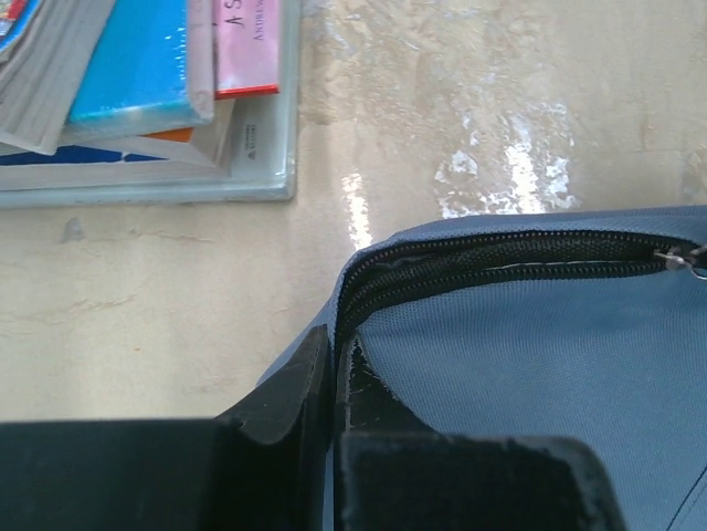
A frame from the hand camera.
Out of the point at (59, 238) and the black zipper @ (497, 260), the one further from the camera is the point at (59, 238).
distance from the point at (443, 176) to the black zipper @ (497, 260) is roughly 115 millimetres
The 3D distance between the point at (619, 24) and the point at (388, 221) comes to 178 millimetres.
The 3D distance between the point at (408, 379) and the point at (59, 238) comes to 243 millimetres.
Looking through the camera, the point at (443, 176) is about 247 millimetres away.
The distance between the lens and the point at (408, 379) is 163 millimetres.
